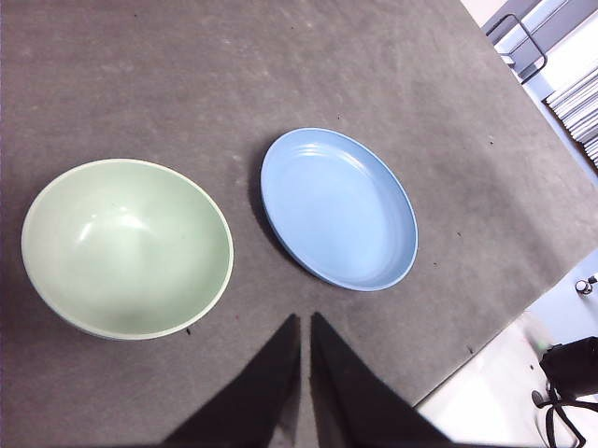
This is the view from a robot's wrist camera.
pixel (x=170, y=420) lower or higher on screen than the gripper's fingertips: lower
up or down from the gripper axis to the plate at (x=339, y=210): down
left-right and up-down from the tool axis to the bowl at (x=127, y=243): 14.4 centimeters to the left, 6.2 centimeters down
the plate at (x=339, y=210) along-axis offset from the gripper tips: 35.0 centimeters
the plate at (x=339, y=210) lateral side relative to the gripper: right
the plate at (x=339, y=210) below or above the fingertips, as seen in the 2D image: above
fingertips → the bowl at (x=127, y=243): 26.1 centimeters
